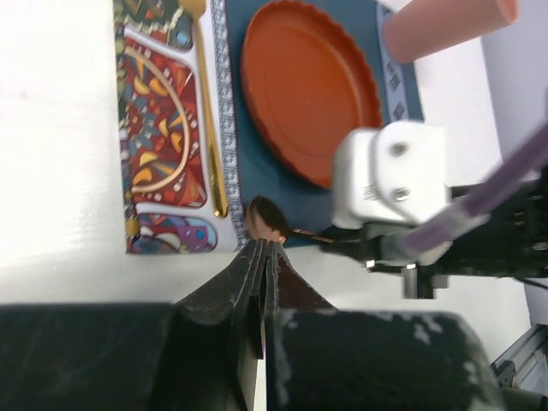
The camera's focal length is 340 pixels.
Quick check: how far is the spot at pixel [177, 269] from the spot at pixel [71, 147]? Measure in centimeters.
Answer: approximately 9.5 centimeters
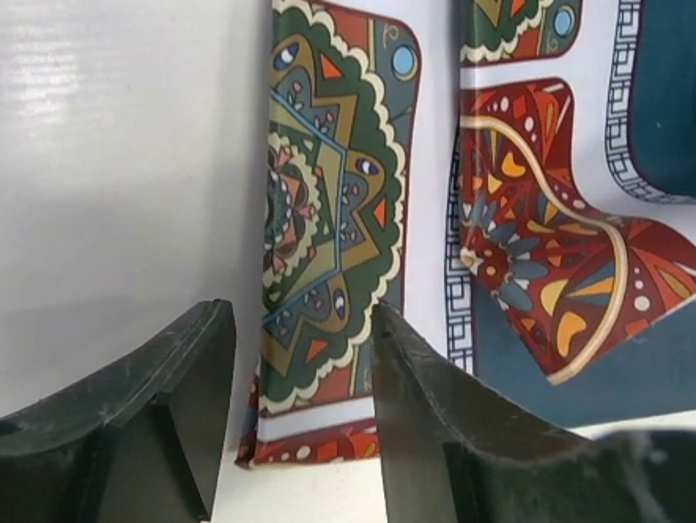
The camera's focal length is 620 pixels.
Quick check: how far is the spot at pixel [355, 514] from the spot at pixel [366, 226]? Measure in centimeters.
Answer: approximately 10.3 centimeters
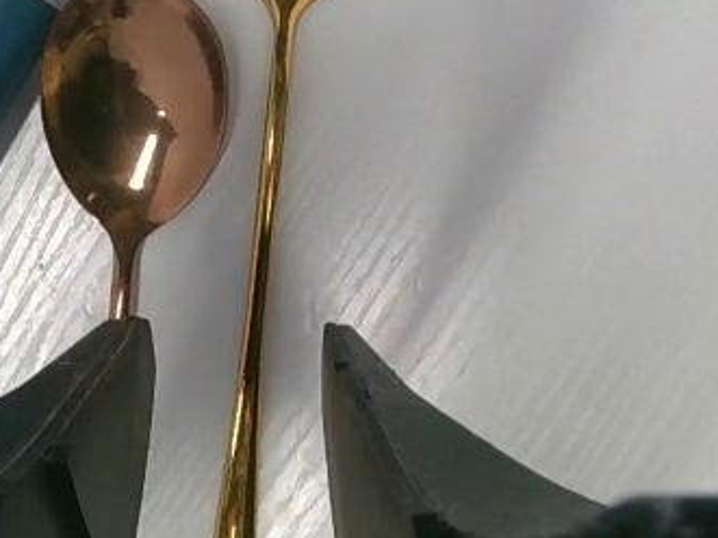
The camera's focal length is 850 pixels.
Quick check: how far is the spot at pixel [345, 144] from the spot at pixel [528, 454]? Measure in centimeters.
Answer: approximately 8.6 centimeters
